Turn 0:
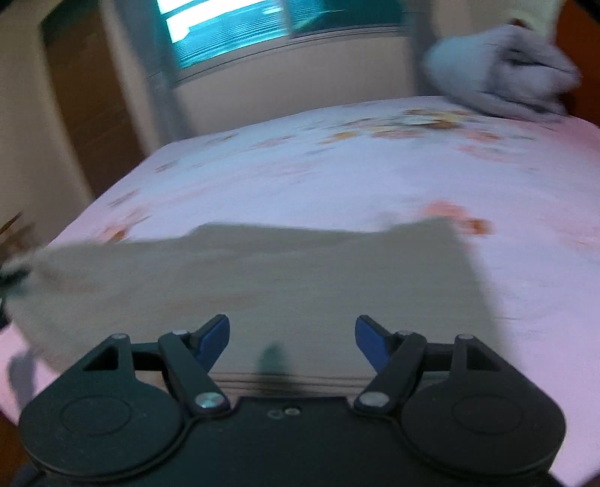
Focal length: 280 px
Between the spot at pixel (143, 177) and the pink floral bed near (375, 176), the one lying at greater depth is the spot at pixel (143, 177).
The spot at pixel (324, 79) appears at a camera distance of 1.49 m.
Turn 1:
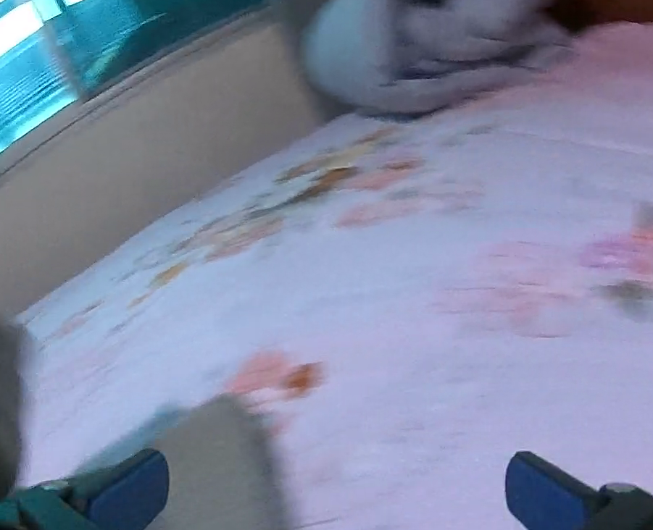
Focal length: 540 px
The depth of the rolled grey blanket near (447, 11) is 0.91 m.
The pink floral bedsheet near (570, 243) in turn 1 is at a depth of 0.37 m.
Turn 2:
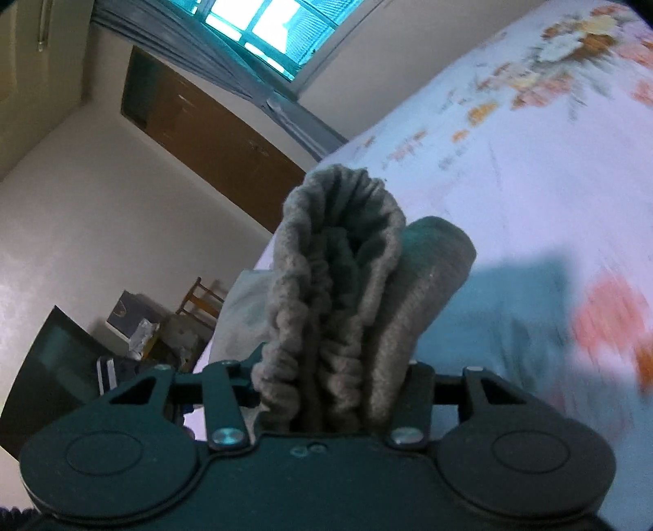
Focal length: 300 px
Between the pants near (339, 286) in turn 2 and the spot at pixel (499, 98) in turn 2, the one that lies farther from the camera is the spot at pixel (499, 98) in turn 2.
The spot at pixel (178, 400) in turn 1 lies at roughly 0.42 m from the camera.
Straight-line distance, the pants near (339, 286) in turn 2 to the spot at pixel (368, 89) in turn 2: 1.75 m.
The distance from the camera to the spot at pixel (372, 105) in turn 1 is 1.06 m.
